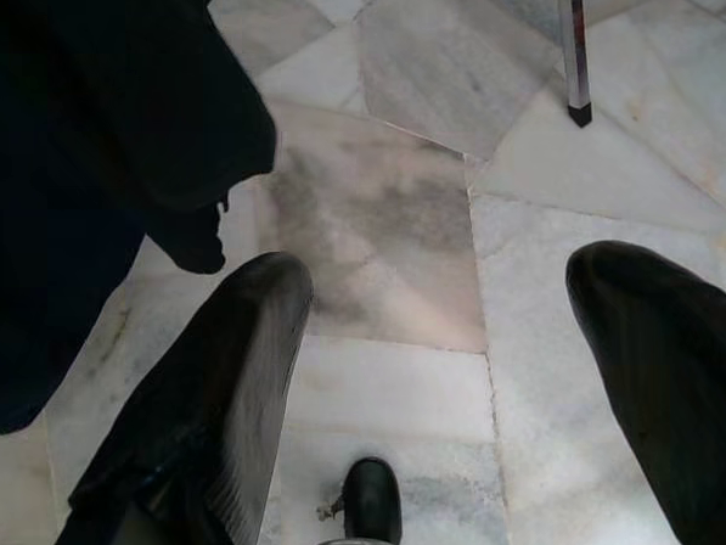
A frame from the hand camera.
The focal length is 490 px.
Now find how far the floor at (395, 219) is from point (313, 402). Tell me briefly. Around 27.4 centimetres, point to point.
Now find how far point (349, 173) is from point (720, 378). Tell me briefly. Around 67.8 centimetres, point to point.
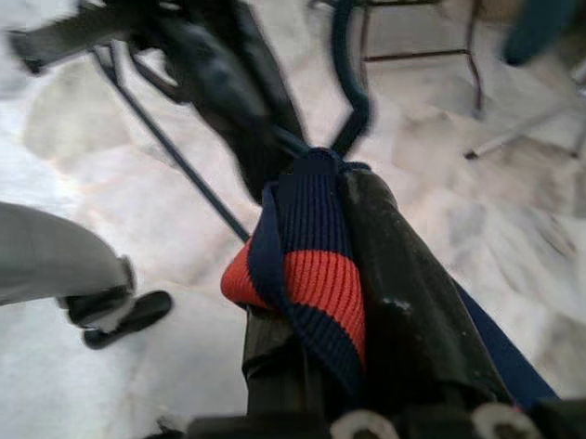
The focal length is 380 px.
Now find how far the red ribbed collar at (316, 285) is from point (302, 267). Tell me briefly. Around 0.4 centimetres, point to point.
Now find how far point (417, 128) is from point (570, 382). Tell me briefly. Around 80.2 centimetres, point to point.
